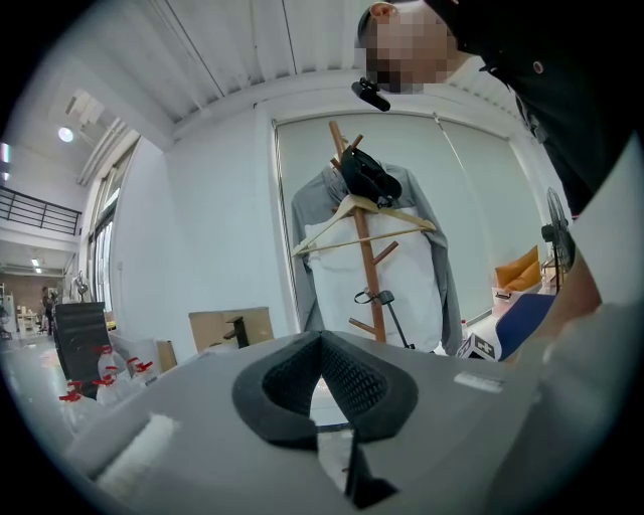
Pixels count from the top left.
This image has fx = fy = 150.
Query: hey which is further back, point (352, 343) or point (303, 232)
Result: Point (303, 232).
Query: How far does the camera sit from the pole at (369, 263)?
Result: ~17.2 inches.
Query: What's the range from the camera to point (303, 158)?
Result: ~44.6 inches.
Query: what is distance of point (373, 315) to the camera
Result: ~16.8 inches.
